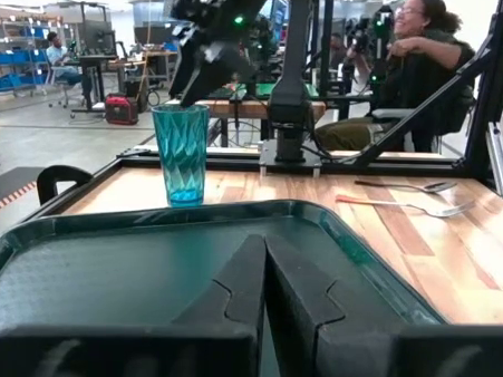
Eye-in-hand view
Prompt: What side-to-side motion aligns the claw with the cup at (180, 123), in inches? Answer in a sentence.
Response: Compared with the fingertips, the cup at (180, 123) sits off to the side by 3.4 in left.

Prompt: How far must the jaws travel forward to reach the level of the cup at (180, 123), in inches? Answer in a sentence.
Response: Looking down the gripper's axis, the fingertips are behind the cup at (180, 123) by 16.4 in.

